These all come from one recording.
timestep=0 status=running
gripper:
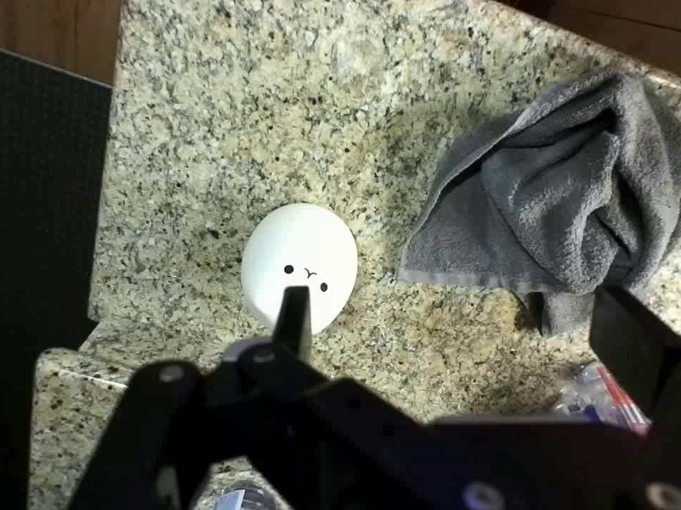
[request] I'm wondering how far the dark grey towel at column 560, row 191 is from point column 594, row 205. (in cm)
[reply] 3.1 cm
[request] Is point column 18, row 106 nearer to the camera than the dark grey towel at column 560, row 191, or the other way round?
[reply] the dark grey towel at column 560, row 191
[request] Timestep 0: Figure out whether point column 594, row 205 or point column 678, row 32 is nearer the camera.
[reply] point column 594, row 205
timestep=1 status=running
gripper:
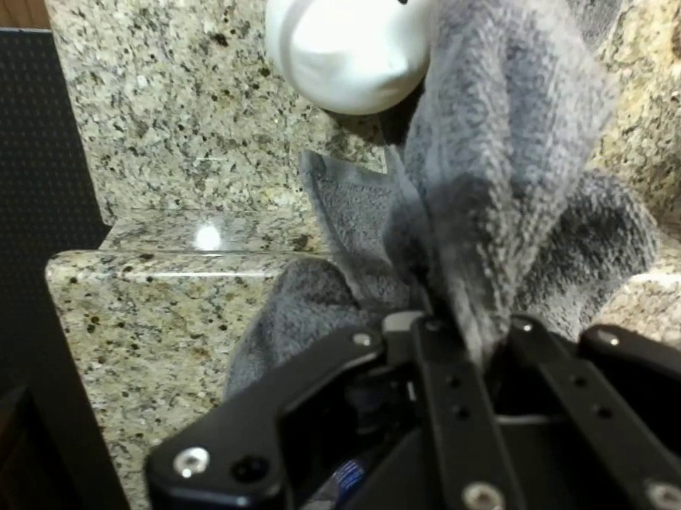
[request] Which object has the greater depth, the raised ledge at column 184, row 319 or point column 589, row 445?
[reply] the raised ledge at column 184, row 319
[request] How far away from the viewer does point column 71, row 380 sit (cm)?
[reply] 184.3 cm
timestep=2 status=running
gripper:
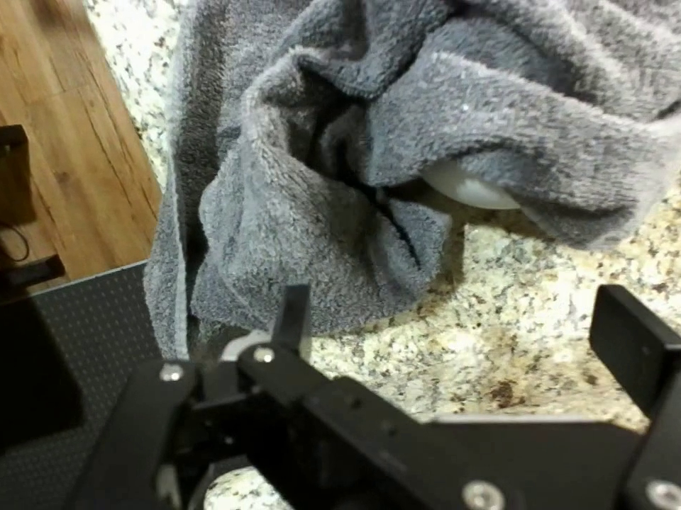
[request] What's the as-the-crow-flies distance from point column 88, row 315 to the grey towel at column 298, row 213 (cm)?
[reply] 131.9 cm
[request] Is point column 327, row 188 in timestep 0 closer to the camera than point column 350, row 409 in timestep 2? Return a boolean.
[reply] false
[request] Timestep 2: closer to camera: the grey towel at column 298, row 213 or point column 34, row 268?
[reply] the grey towel at column 298, row 213
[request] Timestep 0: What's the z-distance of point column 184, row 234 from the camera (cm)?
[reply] 60.8 cm
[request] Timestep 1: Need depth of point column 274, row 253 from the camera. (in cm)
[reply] 43.2 cm
